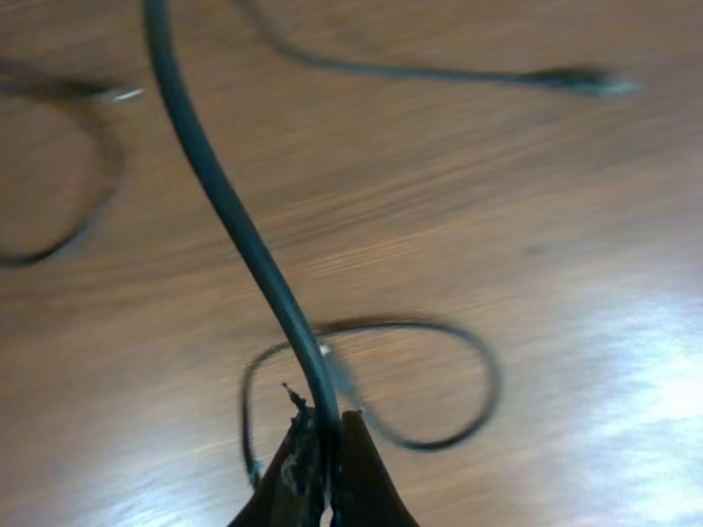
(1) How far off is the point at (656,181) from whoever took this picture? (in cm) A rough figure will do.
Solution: Roughly 30 centimeters.
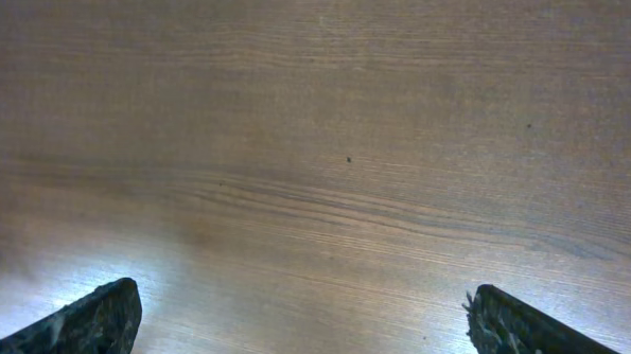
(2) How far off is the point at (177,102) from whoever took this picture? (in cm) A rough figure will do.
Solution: Roughly 43 centimeters.
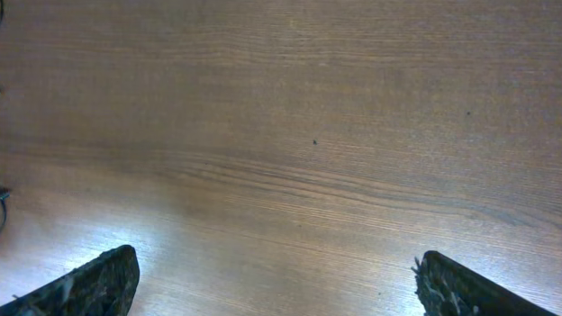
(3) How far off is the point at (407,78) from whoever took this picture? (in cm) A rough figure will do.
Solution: Roughly 35 centimeters.
